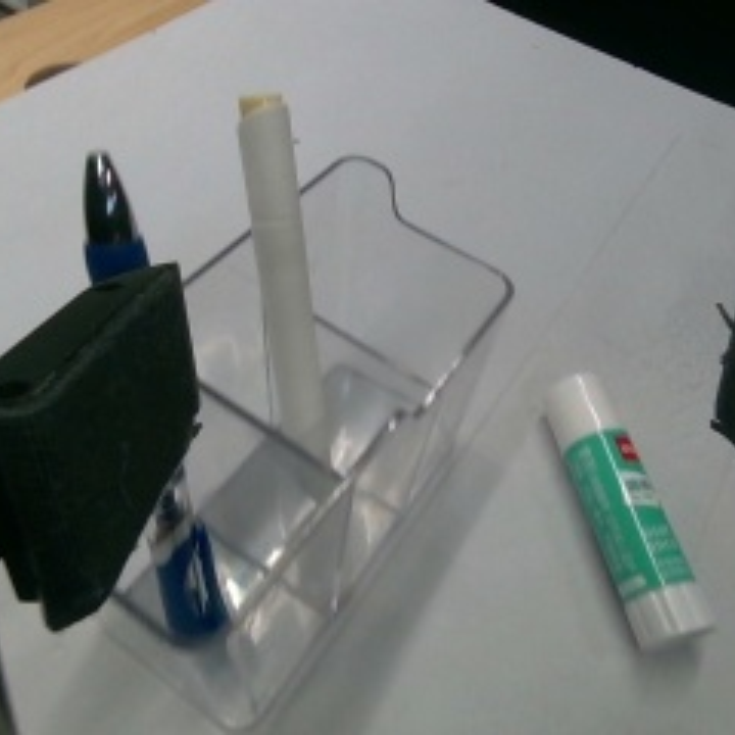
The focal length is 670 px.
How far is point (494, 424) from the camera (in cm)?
26.4
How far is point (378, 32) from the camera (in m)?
0.44
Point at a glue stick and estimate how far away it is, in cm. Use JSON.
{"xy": [669, 610], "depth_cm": 20.4}
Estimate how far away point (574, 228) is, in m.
0.34
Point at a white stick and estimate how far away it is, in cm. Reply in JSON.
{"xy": [267, 124], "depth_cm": 15.0}
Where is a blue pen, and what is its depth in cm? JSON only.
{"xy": [114, 246], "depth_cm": 12.6}
